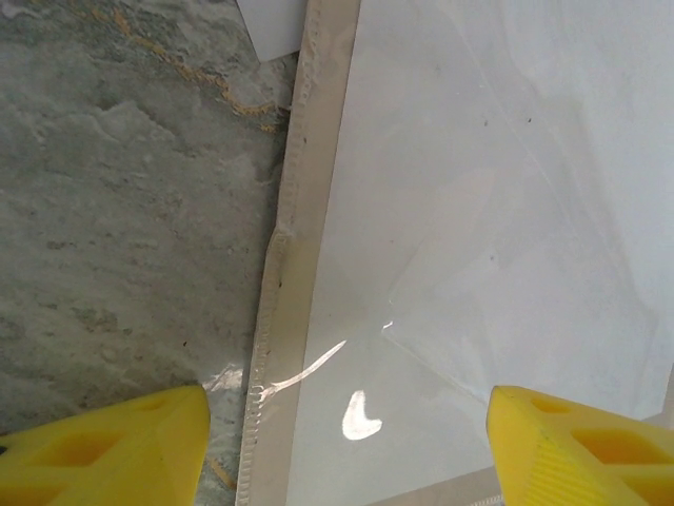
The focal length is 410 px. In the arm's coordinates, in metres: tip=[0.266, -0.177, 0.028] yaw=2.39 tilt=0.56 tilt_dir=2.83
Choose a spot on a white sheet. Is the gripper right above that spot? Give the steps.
White sheet: at (497, 250)
Where the gripper would land: (317, 377)
Gap right in the image ~ 0.061 m
Gap up in the image ~ 0.027 m
Image right, in the arm's axes = (cos(yaw), sin(yaw)) = (cos(2.39), sin(2.39)) = (-0.731, 0.683)
Image up, in the arm's axes = (-sin(yaw), cos(yaw)) = (-0.683, -0.731)
Move = gap right * image right + gap up * image up = 0.061 * (-0.731, 0.683) + 0.027 * (-0.683, -0.731) = (-0.063, 0.022) m
Goal = tip + move = (0.266, -0.177) + (-0.063, 0.022) = (0.203, -0.155) m
Distance to move = sqrt((-0.063)**2 + 0.022**2) = 0.067 m
Lined up (within 0.02 m)? 0.067 >= 0.02, so no
